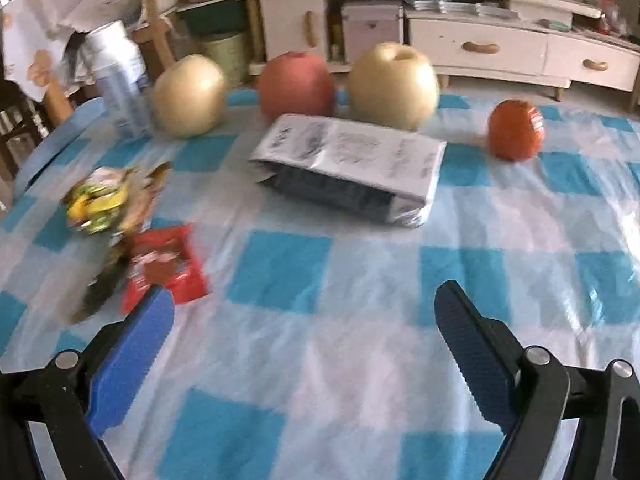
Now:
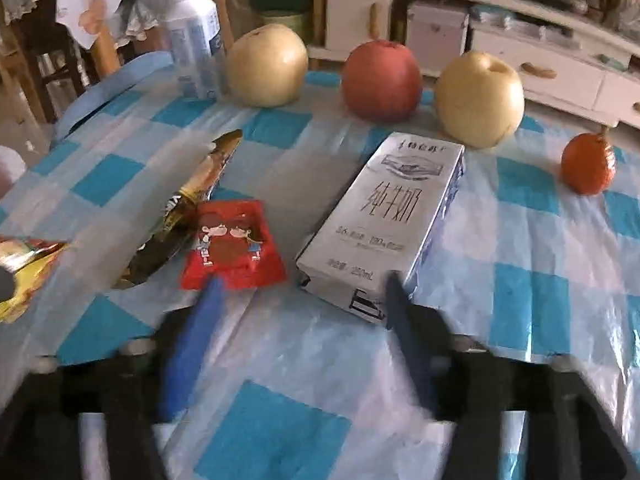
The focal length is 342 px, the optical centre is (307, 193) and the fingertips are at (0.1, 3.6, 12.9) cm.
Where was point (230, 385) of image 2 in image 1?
[178, 394]
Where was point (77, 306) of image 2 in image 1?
[49, 341]
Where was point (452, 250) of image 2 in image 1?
[374, 240]
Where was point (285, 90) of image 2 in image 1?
[207, 116]
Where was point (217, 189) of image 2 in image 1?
[154, 220]
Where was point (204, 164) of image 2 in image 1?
[140, 199]
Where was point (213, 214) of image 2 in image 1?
[145, 243]
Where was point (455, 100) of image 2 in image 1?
[363, 95]
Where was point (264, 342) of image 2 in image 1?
[203, 351]
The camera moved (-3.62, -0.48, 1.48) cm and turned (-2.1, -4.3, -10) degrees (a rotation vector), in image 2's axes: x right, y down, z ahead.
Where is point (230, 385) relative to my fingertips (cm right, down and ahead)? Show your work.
In image 1: (178, 394)
Lens distortion: too large to triangulate
Depth by eye ~ 14.3 cm
Right of the camera ~ -3.7 cm
Down from the camera ~ 9.3 cm
Offset = (right, down, depth) - fingertips = (-3.7, 9.3, 14.3) - (0.1, 3.6, 12.9) = (-3.8, 5.7, 1.4) cm
If I closed now, would that point be between the fingertips? no
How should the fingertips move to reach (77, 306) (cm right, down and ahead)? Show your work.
In image 1: (49, 341)
Lens distortion: too large to triangulate
Depth by eye ~ 17.1 cm
Right of the camera ~ -14.6 cm
Down from the camera ~ 7.1 cm
Offset = (right, down, depth) - fingertips = (-14.6, 7.1, 17.1) - (0.1, 3.6, 12.9) = (-14.7, 3.5, 4.2) cm
If I closed now, would that point be between the fingertips? no
